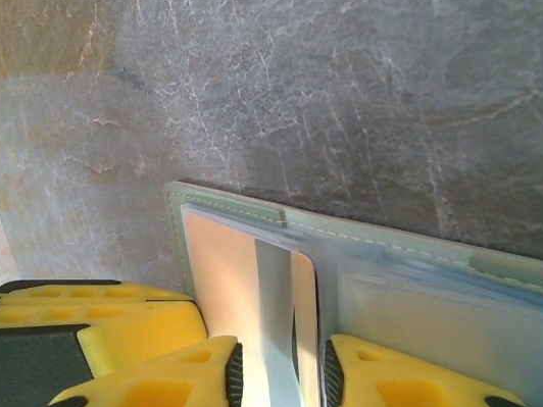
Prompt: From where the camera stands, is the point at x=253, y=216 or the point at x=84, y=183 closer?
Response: point at x=253, y=216

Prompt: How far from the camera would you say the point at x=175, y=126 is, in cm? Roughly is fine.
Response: 13

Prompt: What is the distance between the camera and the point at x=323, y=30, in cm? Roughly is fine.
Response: 8

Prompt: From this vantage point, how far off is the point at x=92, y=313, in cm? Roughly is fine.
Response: 12

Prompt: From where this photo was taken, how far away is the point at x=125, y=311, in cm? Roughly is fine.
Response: 12

